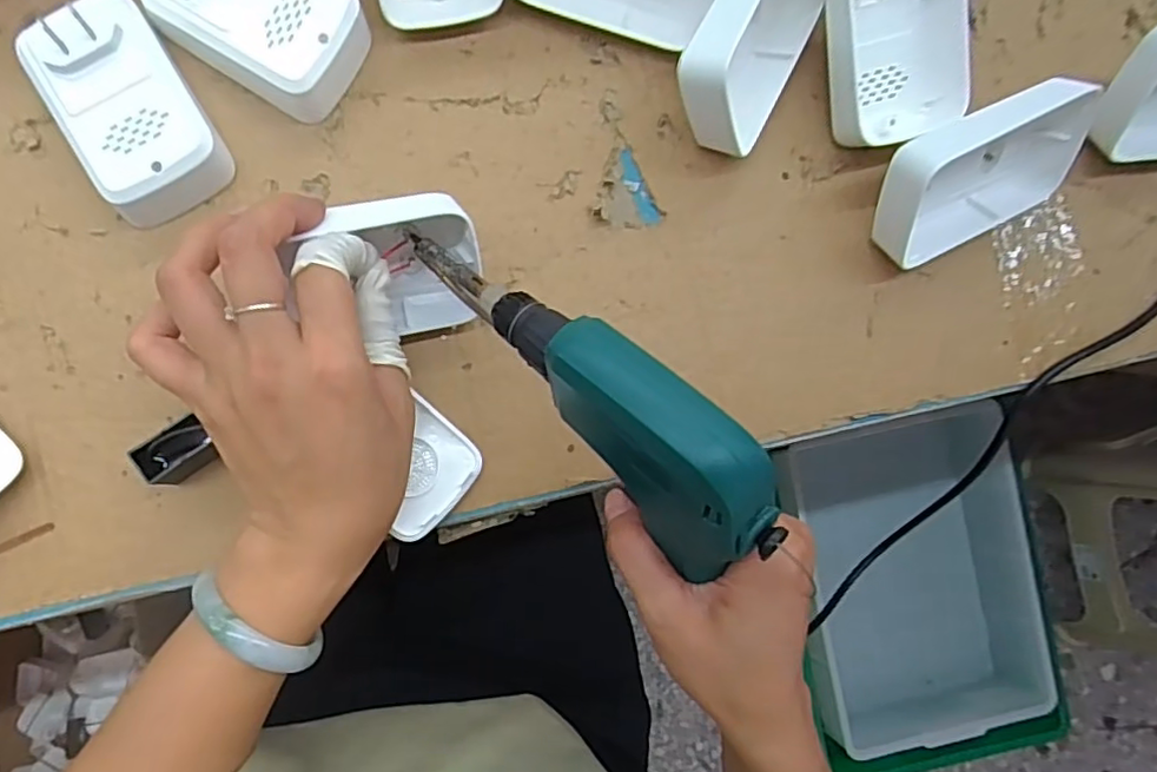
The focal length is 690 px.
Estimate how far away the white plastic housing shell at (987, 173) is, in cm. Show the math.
Endpoints: (872, 223), (1096, 110)
Actual size ≈ 11.8 cm
Apparent size = √((1096 − 872)² + (223 − 110)²) = 251 px
Distance from the camera = focal length × actual size / apparent size = 690 × 11.8 / 251 = 32.4 cm
